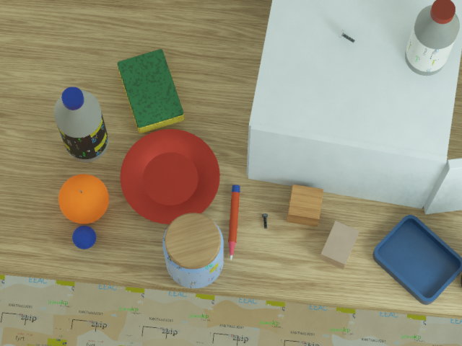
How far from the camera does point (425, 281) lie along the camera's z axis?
6.282 ft

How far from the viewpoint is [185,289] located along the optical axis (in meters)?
1.92

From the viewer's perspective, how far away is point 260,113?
175.3 cm

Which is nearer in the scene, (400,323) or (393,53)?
(393,53)

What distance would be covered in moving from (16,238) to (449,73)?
0.68 m

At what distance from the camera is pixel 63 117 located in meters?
1.83

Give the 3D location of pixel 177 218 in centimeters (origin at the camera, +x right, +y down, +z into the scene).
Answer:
(-7.4, 6.4, 181.2)

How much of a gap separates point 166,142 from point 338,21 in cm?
34.2

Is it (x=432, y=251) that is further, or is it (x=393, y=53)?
(x=432, y=251)

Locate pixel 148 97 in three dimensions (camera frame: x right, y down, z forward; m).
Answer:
(-0.125, -0.114, 1.968)

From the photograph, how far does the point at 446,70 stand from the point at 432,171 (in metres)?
0.14

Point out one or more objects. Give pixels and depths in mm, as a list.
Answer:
- bottle (81, 125): 1832 mm
- jar (193, 250): 1799 mm

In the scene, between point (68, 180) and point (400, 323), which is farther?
point (400, 323)

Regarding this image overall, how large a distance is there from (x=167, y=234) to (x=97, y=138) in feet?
0.64

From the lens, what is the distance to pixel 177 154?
77.59 inches

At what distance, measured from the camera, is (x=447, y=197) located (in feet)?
6.12

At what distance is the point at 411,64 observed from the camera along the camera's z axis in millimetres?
1760

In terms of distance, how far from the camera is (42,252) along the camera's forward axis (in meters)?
1.93
